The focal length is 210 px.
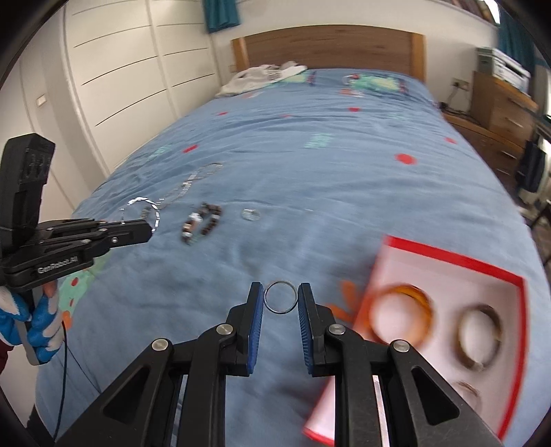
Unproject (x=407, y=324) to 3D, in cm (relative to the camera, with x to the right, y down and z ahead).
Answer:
(12.4, 8.8, 16.8)

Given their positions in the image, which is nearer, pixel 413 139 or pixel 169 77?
pixel 413 139

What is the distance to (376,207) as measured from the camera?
10.93 inches

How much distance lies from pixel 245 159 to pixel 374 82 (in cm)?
104.7

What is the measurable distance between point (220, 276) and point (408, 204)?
276 millimetres

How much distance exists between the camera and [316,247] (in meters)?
0.243

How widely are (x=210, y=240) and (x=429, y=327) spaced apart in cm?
28.1

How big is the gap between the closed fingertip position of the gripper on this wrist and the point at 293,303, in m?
0.079

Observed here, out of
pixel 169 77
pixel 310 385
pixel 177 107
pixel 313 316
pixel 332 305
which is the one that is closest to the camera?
pixel 313 316

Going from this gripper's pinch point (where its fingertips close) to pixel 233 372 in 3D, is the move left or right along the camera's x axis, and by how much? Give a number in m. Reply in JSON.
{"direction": "left", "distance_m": 0.018}

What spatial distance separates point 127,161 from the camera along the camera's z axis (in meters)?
0.664

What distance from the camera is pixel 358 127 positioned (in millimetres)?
498

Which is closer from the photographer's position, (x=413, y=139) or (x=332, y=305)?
(x=332, y=305)

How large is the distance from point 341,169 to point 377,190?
0.081m

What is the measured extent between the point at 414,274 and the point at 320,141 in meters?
0.360

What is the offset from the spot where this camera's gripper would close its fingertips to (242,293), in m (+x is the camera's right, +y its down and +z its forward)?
(-0.041, 0.026, 0.087)

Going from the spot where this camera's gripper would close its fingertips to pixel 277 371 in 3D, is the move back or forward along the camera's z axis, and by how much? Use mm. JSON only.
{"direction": "forward", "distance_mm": 31}

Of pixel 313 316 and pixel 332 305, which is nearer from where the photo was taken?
pixel 313 316

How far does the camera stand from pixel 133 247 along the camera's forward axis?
0.299m

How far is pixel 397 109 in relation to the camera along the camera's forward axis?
0.627 metres

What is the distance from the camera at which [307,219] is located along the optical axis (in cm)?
27.5

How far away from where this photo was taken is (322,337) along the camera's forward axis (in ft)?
0.239

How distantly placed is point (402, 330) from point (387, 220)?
0.487 feet

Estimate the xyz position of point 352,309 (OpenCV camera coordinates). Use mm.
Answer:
(70, 73, 189)

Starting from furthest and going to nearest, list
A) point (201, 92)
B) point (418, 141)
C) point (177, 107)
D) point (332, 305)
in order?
point (201, 92)
point (177, 107)
point (418, 141)
point (332, 305)

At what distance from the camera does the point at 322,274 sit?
0.219 meters

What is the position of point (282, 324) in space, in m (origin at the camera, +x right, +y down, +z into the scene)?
(0.002, 0.085, 0.188)
